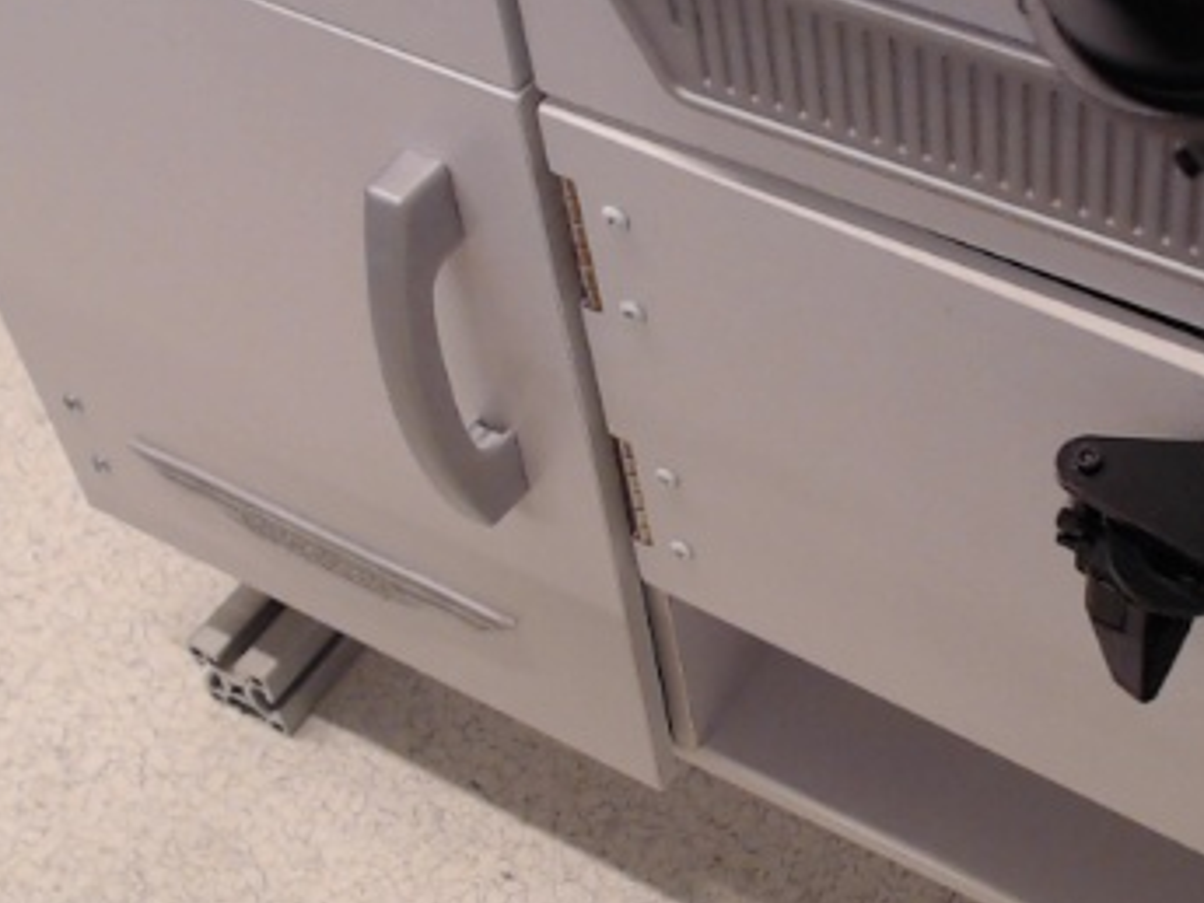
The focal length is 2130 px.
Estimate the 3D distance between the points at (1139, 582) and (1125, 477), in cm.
2.2
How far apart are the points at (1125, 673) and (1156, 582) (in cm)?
3.7
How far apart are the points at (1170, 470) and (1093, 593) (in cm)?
3.1
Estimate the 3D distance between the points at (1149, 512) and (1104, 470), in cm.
1.3
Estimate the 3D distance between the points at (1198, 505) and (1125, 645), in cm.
4.3
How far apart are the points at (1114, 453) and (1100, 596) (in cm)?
3.0
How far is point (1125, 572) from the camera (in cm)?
41.7
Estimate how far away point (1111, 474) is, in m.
0.413
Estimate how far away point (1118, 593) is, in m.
0.418
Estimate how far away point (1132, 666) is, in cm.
44.4
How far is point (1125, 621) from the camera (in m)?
0.427
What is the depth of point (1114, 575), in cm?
41.7
